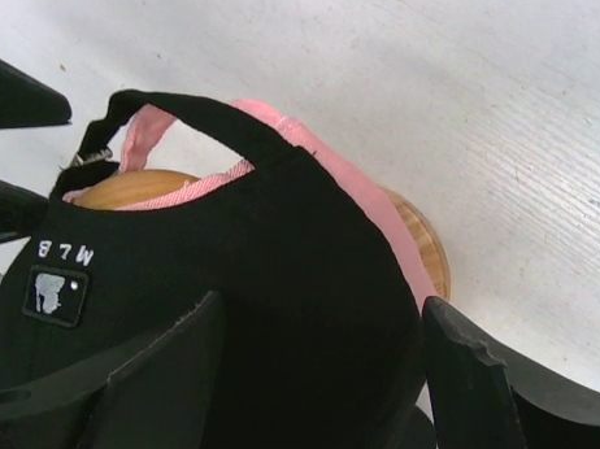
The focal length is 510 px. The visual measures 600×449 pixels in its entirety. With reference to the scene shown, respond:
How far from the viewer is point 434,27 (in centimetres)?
34.4

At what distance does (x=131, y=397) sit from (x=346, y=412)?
0.085m

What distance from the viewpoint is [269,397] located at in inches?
6.07

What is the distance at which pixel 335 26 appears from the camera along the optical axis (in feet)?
1.224

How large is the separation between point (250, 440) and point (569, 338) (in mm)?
244

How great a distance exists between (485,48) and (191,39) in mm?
230

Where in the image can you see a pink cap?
(375,204)

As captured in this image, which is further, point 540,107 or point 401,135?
point 401,135

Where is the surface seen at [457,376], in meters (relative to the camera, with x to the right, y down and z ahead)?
(0.032, 0.031, 0.101)

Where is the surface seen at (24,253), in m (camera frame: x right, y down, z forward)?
(-0.096, 0.010, 0.184)

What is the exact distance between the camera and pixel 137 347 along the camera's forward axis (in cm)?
10.4

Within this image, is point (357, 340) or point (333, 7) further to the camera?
point (333, 7)

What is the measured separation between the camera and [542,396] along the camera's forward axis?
0.074 meters

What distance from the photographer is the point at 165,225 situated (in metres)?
0.164

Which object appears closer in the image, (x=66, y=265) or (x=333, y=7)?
(x=66, y=265)

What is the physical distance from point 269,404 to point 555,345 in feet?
0.778

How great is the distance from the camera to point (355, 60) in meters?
0.367

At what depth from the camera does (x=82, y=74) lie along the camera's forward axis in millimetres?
472
